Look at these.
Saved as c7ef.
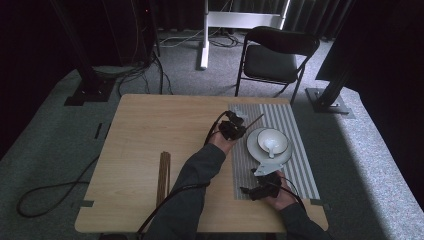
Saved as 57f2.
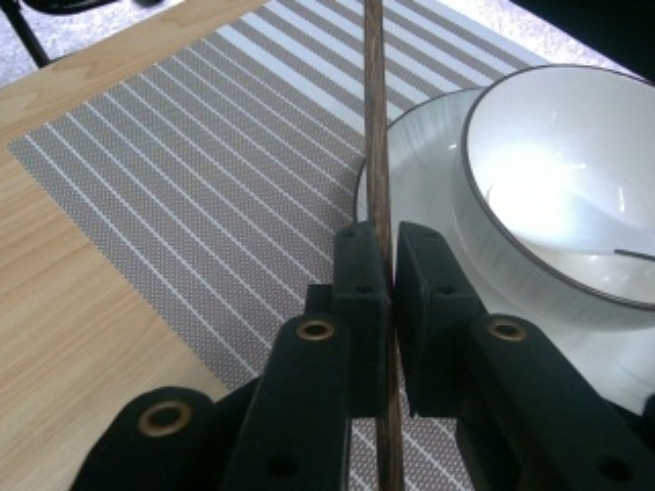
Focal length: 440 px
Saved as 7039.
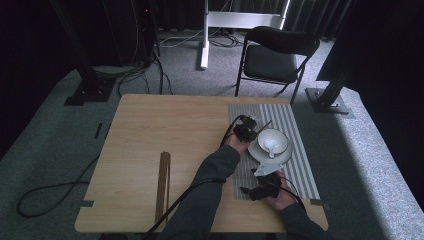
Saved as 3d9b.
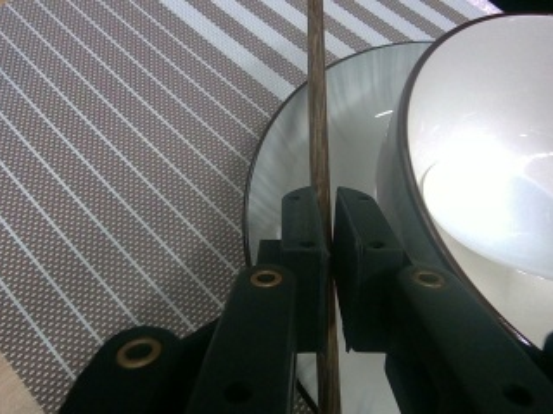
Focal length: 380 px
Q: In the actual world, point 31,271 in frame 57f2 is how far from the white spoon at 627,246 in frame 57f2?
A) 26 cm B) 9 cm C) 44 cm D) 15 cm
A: A
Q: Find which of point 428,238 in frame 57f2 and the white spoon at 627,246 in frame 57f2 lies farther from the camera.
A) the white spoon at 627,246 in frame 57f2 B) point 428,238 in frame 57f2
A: A
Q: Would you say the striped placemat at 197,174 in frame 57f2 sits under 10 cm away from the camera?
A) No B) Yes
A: A
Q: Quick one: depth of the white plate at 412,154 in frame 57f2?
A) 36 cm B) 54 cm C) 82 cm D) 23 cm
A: D
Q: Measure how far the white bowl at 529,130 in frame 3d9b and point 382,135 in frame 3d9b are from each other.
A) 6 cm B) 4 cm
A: A
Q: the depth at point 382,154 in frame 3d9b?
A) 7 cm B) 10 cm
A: B
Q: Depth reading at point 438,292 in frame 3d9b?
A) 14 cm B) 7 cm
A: B
